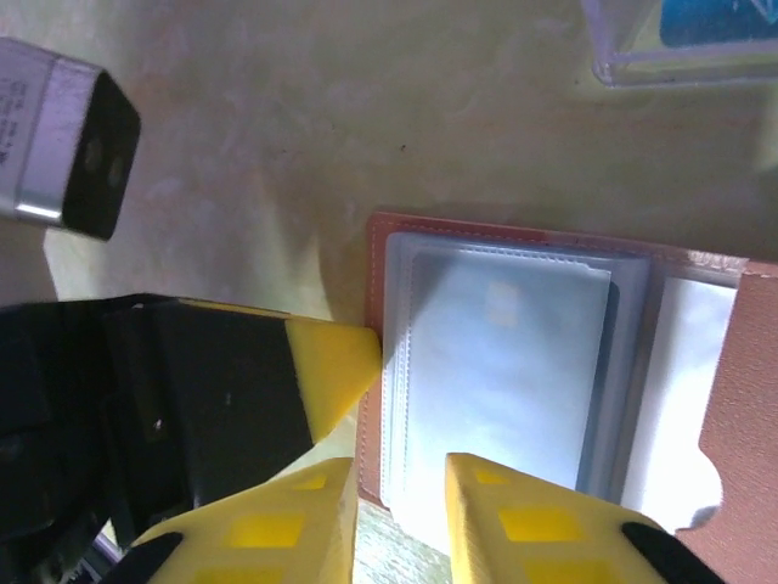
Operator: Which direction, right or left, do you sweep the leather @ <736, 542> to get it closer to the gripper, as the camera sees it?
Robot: Left.
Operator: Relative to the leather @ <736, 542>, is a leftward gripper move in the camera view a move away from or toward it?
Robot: Away from.
